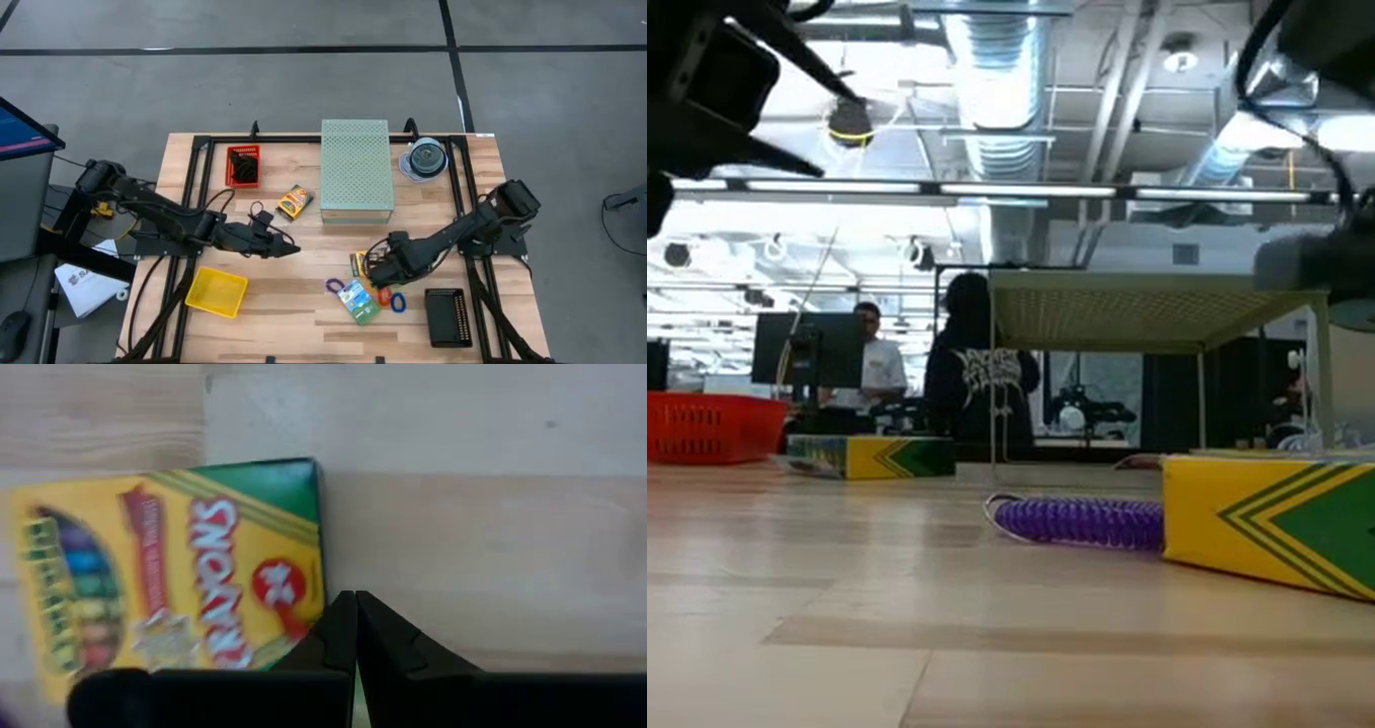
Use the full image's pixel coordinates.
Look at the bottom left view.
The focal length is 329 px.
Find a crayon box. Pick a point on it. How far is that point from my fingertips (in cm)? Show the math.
Where the fingertips would meet: at (355, 603), depth ≈ 10.9 cm
Crayon box: at (173, 566), depth ≈ 9.6 cm
Ahead = object depth - fingertip depth = 9.6 - 10.9 = -1.3 cm
Right of the fingertips ≈ -5.5 cm
Down from the fingertips ≈ -1.3 cm
Total distance = √(ahead² + right² + down²) = √((-1.3)² + (-5.5)² + (-1.3)²) = 5.8 cm
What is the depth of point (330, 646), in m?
0.07
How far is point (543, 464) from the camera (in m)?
0.12
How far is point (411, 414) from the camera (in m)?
0.12
